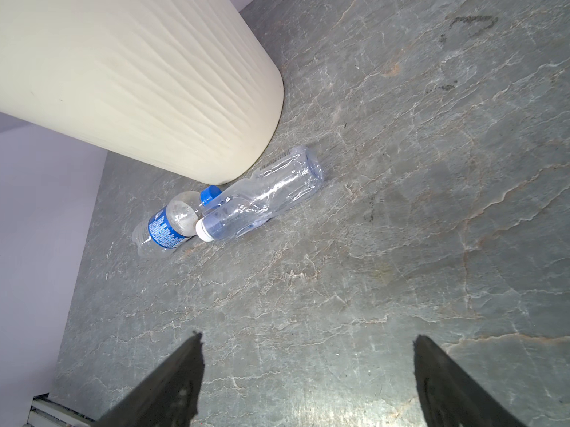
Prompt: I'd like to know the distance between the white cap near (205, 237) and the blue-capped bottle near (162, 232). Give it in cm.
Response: about 8.2 cm

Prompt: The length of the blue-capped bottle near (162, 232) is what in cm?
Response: about 15.8 cm

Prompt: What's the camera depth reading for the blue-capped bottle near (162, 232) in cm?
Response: about 35.5 cm

